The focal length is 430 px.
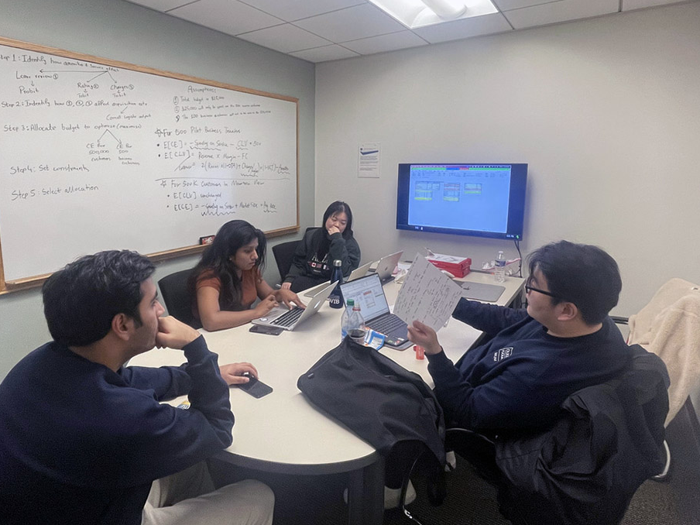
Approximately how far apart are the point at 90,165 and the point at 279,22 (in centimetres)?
158

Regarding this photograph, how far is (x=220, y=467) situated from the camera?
5.50 ft

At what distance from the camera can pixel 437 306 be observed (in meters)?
1.60

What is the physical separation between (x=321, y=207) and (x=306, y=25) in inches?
68.3

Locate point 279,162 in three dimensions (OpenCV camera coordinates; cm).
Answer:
(-63, -89, 385)

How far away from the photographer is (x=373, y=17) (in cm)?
286

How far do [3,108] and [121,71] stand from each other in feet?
2.34

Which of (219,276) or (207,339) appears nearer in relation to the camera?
(207,339)

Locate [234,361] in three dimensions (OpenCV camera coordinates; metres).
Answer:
(-0.44, 0.37, 1.61)

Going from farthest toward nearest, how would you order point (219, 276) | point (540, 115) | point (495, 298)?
point (540, 115)
point (495, 298)
point (219, 276)

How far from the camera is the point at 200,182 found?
315cm

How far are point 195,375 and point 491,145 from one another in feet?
9.81

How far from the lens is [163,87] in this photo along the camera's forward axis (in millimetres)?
2803

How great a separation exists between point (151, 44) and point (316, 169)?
1.91 m

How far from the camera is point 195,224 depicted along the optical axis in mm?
3166

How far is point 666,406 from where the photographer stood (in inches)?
46.3

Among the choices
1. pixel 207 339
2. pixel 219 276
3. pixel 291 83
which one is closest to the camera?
pixel 207 339

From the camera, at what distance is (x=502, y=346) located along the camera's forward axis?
5.44ft

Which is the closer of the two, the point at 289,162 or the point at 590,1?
the point at 590,1

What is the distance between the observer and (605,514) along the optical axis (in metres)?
1.16

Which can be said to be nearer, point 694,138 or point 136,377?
point 136,377

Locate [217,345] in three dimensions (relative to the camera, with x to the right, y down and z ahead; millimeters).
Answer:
(-537, 337, 1736)

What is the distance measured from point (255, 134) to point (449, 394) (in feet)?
9.27
